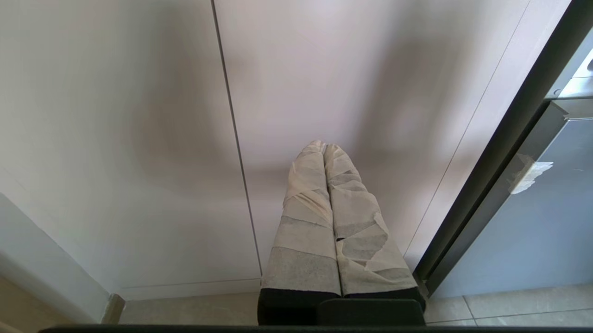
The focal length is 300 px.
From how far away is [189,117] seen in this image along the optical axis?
54.2 centimetres

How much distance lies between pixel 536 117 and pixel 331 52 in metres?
0.432

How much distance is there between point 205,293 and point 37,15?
3.157ft

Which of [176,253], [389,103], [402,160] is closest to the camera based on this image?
[389,103]

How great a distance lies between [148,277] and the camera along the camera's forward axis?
988 mm

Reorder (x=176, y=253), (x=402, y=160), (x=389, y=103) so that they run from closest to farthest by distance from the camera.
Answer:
(x=389, y=103) < (x=402, y=160) < (x=176, y=253)

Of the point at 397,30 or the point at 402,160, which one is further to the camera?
the point at 402,160

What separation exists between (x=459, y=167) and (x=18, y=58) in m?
0.843

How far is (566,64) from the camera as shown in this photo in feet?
1.665

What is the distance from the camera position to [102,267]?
913 millimetres

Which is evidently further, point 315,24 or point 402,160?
point 402,160

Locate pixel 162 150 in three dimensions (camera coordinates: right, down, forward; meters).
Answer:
(-0.257, -0.036, 0.595)

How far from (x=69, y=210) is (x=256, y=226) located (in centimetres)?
43.7

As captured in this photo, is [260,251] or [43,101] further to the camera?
[260,251]

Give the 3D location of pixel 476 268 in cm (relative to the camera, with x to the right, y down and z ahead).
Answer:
(55.6, 30.5, 92.1)

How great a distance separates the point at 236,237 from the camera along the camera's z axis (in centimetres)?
84.6

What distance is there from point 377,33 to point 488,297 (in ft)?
3.574

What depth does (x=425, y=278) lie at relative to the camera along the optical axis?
3.566ft

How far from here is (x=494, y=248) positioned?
0.830 m

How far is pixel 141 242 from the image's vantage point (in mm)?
828

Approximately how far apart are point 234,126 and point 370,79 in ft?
0.839

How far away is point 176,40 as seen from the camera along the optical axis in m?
0.442

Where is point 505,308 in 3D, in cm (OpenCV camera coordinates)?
(74.6, 49.4, 106.6)
